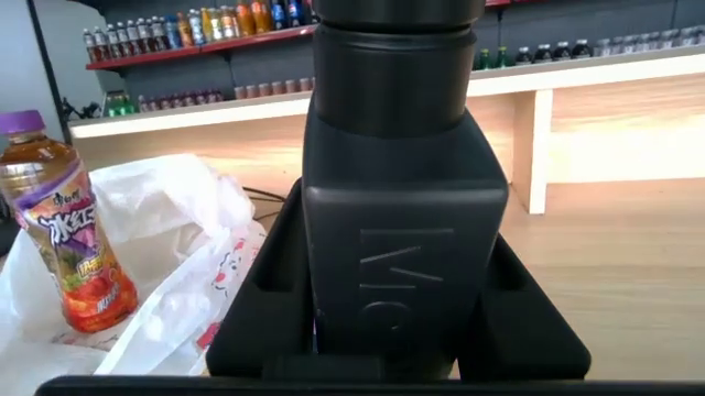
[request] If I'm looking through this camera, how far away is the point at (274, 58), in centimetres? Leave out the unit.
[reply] 178.7
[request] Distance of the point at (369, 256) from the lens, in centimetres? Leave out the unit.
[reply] 6.6
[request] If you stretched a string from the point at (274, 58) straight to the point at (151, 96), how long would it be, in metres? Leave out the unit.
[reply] 0.655
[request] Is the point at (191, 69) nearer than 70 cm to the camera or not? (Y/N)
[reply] N
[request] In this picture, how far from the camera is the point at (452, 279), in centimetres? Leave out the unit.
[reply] 7.0
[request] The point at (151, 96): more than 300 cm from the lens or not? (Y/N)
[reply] N
